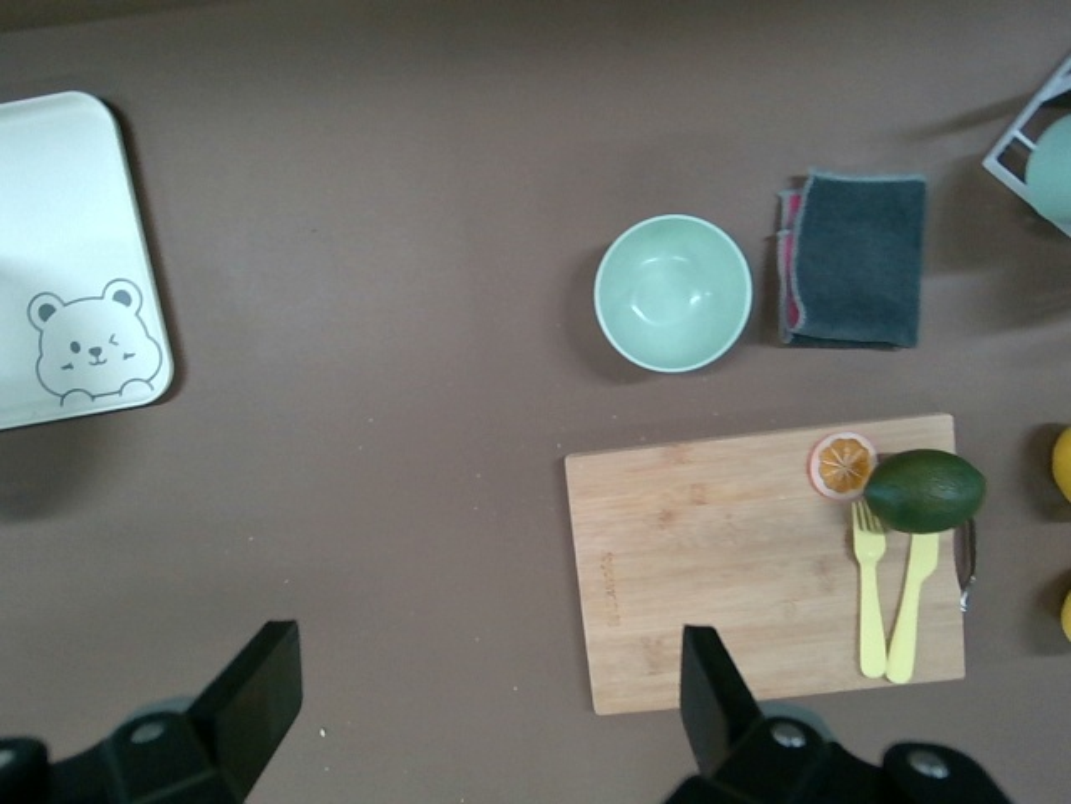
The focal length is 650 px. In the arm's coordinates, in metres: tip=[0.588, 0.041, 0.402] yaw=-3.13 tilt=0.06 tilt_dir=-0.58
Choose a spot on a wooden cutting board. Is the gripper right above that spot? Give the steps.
Wooden cutting board: pixel (712, 531)
Spot straight below the gripper: (545, 433)
Offset right in the image ≈ 0.143 m
Offset up in the image ≈ -0.085 m
Image right, in the arm's axes = (cos(yaw), sin(yaw)) = (cos(-3.13), sin(-3.13)) = (-1.000, -0.012)
Image up, in the arm's axes = (-sin(yaw), cos(yaw)) = (0.012, -1.000)
Move = offset right * image right + offset up * image up = 0.143 * (-1.000, -0.012) + (-0.085) * (0.012, -1.000) = (-0.144, 0.083) m
Target = tip + move = (0.588, 0.041) + (-0.144, 0.083) = (0.444, 0.124) m
Length of the move = sqrt((-0.144)^2 + 0.083^2) = 0.166 m
Lined up (within 0.02 m)? 0.166 >= 0.02, so no
